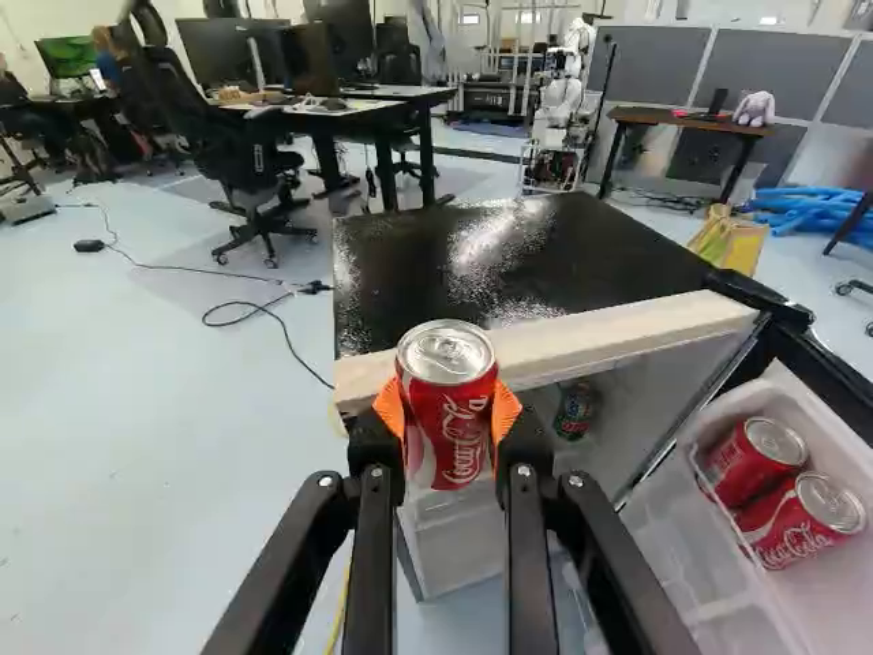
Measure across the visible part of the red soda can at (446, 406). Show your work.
Actual span ≈ 11.1 cm
Edges: (446, 319), (446, 489)
Span in pixels = 489 - 319 = 170 px
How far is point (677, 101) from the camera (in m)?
2.635
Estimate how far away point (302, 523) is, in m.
0.107
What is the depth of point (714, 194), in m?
2.761
